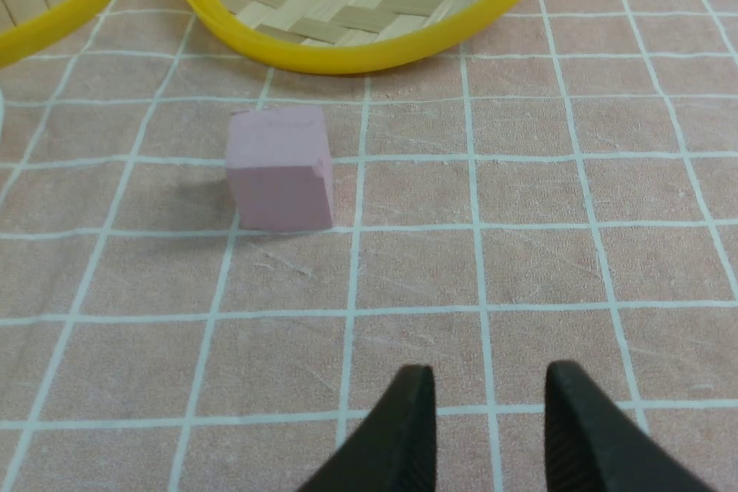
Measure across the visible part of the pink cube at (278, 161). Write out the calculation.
Real size: about 4.8 cm
Opposite edges: (276, 108), (282, 231)
Size in the image = sqrt((282 - 276)^2 + (231 - 108)^2) = 123 px
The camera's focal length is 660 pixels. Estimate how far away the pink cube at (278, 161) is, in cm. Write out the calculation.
Depth = focal length * real size / size in the image = 660 * 4.8 / 123 = 25.8 cm
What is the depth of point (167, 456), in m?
0.202
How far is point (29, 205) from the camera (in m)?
0.267
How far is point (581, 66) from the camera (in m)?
0.339
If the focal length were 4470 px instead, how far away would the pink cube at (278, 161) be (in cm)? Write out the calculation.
Depth = focal length * real size / size in the image = 4470 * 4.8 / 123 = 174.4 cm
